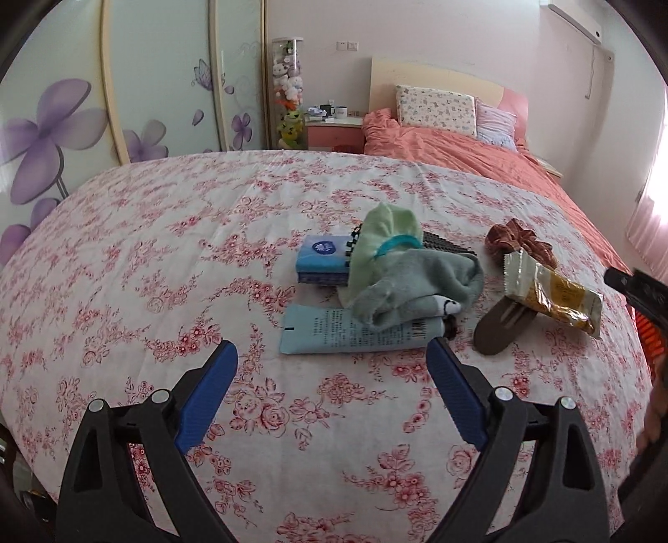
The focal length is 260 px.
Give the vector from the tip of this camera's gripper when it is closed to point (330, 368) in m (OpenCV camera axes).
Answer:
(-0.001, 0.025, 0.024)

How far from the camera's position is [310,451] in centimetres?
11.6

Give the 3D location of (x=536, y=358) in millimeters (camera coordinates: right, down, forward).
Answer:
(166, 70, 152)

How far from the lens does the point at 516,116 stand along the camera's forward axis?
61.18 inches

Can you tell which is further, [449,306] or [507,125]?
[507,125]

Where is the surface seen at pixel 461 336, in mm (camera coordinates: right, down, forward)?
(96, 47, 171)

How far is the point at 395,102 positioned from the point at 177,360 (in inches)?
86.72

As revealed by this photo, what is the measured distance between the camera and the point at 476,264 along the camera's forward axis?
17.4 cm

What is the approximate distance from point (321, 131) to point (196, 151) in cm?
97.4

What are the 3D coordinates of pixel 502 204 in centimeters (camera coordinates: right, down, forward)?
(26.4, -10.7, 32.8)

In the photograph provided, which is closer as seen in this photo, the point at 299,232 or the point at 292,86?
the point at 299,232

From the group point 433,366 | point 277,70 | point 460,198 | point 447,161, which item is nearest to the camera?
point 433,366

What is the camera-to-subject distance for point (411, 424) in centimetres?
12.8

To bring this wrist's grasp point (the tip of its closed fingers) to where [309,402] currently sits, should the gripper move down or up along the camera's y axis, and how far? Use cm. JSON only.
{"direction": "down", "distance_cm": 4.1}

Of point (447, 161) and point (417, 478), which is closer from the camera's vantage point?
point (417, 478)

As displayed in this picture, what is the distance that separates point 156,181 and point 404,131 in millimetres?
1573

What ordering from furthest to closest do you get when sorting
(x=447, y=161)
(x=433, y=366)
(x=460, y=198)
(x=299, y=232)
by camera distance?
(x=447, y=161) > (x=460, y=198) > (x=299, y=232) > (x=433, y=366)

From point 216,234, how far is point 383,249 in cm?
17.7

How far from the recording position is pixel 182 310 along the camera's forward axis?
0.18 meters

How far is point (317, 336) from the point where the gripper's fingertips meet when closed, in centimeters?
3.3

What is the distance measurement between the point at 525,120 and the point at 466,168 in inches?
56.72

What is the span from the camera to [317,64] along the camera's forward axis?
1.61 m

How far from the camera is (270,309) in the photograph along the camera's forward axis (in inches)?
7.30

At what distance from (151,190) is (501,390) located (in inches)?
19.09

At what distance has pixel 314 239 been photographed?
21.1cm

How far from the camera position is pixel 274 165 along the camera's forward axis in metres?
0.38

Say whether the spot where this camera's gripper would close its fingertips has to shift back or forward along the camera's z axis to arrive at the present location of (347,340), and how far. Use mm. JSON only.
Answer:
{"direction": "forward", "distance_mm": 26}
